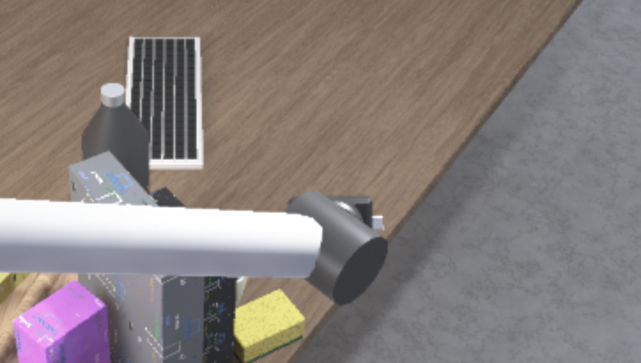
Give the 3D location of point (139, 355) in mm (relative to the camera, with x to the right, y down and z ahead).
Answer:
(-222, 212, 1297)

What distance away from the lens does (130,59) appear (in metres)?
1.89

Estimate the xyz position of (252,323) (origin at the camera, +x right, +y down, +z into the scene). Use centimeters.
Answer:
(-9.2, 18.9, 142.4)

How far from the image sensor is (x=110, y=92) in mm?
1331

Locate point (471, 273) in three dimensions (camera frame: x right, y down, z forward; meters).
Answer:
(0.373, 0.227, 2.646)

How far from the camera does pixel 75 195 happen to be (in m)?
1.28

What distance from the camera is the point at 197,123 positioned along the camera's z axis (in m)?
1.77

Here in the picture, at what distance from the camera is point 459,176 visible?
2918mm

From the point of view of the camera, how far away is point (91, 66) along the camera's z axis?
6.191 feet

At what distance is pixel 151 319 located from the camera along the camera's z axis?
1214 millimetres

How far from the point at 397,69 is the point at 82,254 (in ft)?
4.26

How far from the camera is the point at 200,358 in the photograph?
1.28 m

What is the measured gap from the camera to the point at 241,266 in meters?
0.79
